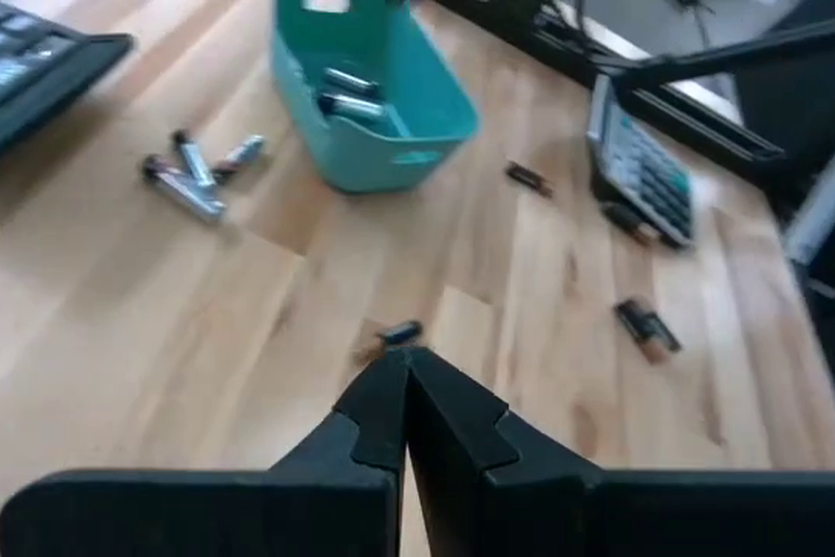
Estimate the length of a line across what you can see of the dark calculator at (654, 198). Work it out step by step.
Physical span ≈ 13.9 cm
Endpoints: (589, 122), (691, 242)
Apparent span = √((691 - 589)² + (242 - 122)²) = 157 px
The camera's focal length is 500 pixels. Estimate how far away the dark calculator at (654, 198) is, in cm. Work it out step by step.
Distance from the camera = focal length × physical span / apparent span = 500 × 13.9 / 157 = 44.3 cm
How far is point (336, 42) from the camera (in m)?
0.379
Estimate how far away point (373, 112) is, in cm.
37.1
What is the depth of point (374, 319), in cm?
28.6
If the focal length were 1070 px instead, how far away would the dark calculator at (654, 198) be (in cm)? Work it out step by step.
Distance from the camera = focal length × physical span / apparent span = 1070 × 13.9 / 157 = 94.7 cm
